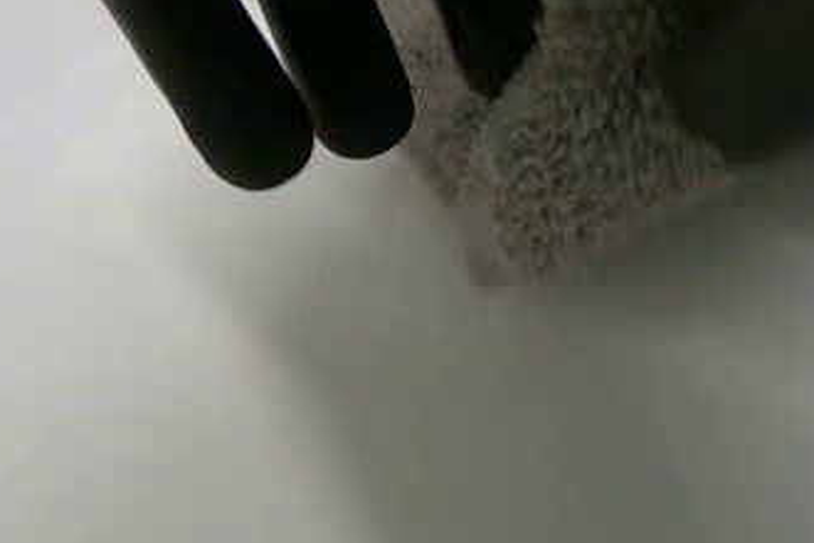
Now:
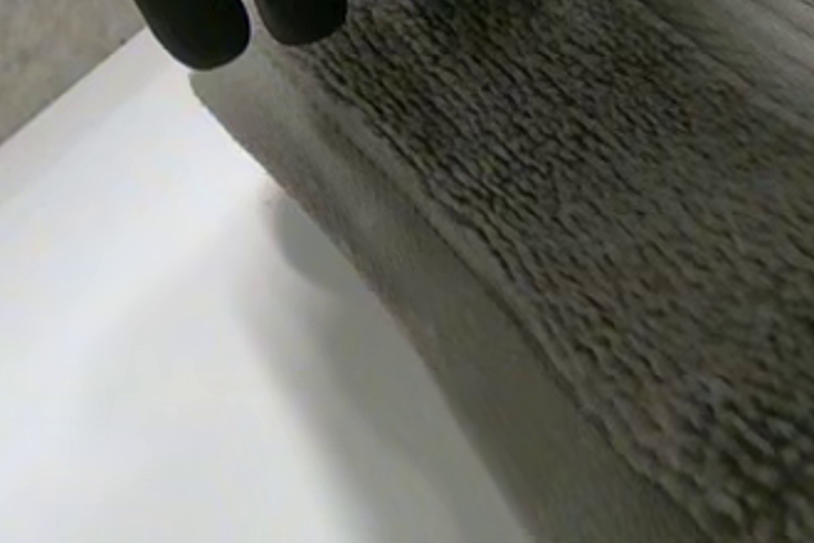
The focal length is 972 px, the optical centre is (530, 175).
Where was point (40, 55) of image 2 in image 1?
out of view
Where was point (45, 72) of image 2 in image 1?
out of view
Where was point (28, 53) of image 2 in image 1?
out of view
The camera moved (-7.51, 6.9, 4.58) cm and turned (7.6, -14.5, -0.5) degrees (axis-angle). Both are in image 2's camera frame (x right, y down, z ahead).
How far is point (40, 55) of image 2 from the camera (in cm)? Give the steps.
In image 1: out of view, so can't triangulate
Depth ≈ 55.7 cm
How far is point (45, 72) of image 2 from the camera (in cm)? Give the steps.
In image 1: out of view, so can't triangulate
Depth ≈ 56.0 cm
